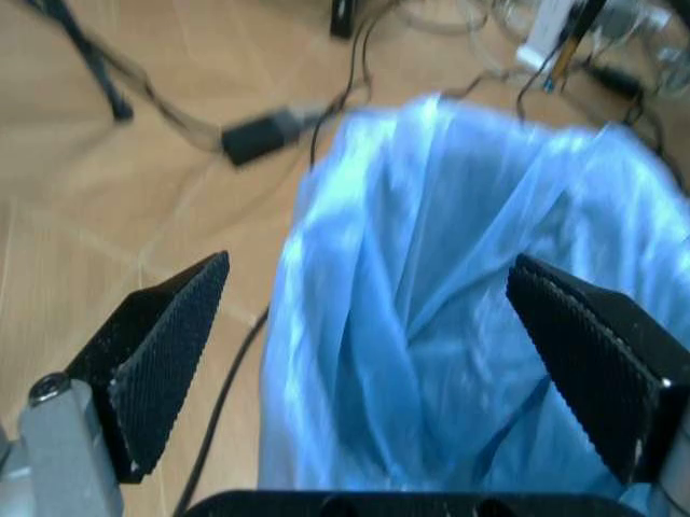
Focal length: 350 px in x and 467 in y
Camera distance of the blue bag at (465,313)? Approximately 25.9 cm.
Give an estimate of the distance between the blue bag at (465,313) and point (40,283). Approximately 48.6 cm.
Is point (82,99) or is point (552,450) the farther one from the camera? Point (82,99).
